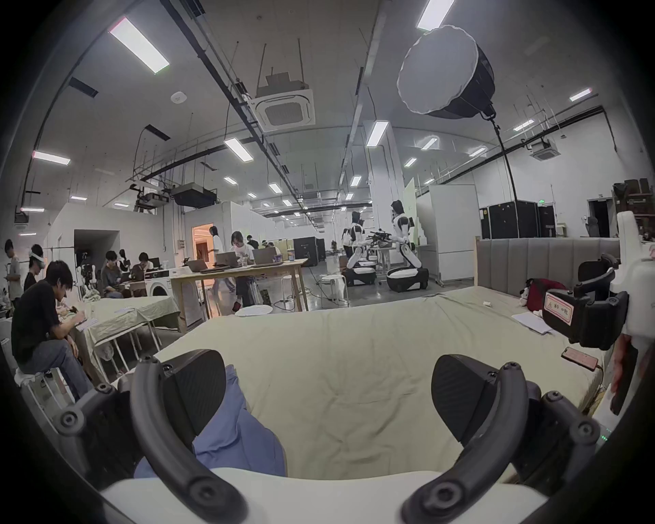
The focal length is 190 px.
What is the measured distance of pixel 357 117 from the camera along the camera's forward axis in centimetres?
397.9

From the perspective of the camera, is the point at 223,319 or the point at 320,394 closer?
the point at 320,394

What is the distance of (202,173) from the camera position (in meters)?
6.171

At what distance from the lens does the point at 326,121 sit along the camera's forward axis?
516.1 centimetres

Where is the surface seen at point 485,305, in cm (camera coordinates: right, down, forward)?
(85.8, 23.5, 81.9)

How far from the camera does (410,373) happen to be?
1.619ft

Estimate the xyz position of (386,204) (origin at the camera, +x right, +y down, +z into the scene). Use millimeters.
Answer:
(1855, -1827, 5802)

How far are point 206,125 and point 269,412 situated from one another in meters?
5.824

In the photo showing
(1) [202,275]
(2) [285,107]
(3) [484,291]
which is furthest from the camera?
(2) [285,107]

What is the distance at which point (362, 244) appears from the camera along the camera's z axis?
12.366 feet

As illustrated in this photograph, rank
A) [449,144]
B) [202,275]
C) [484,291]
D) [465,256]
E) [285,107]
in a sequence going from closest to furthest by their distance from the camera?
[484,291], [202,275], [285,107], [465,256], [449,144]

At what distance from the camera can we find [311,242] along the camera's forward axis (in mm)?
7934

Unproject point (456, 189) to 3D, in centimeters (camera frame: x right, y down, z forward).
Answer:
(228.6, -130.0, 281.4)

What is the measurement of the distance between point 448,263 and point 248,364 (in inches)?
133.58

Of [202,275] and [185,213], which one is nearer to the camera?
[202,275]

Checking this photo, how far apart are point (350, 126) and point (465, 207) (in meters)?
4.774

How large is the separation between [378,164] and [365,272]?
4.006m

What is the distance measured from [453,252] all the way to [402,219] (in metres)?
1.129

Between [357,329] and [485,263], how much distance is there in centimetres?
104.3

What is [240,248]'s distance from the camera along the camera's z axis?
2.736m

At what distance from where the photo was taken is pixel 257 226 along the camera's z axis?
7849mm

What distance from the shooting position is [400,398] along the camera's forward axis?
39.7 cm

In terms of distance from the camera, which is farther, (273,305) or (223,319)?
(273,305)
